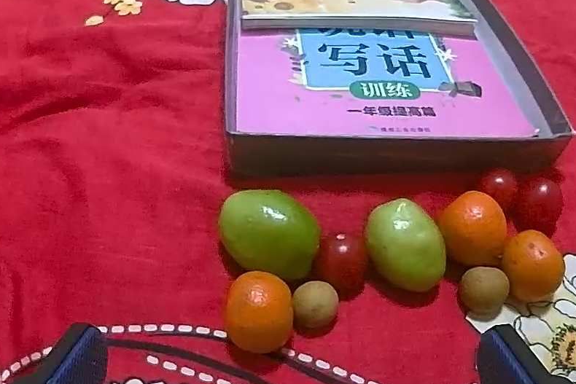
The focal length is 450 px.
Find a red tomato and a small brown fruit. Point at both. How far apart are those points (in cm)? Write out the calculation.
Red tomato: pixel (340, 260), depth ≈ 22.6 cm
Small brown fruit: pixel (315, 304), depth ≈ 21.4 cm
Difference across the image ≈ 2.4 cm
Depth difference = 22.6 − 21.4 = 1.2 cm
Total distance = √(difference across the image² + depth difference²) = √(2.4² + 1.2²) = 2.7 cm
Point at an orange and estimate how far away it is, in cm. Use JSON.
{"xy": [259, 311], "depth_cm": 19.7}
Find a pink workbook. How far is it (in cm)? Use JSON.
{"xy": [379, 95], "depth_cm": 30.7}
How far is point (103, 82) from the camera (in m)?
0.31
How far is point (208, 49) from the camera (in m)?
0.33
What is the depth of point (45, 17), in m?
0.34
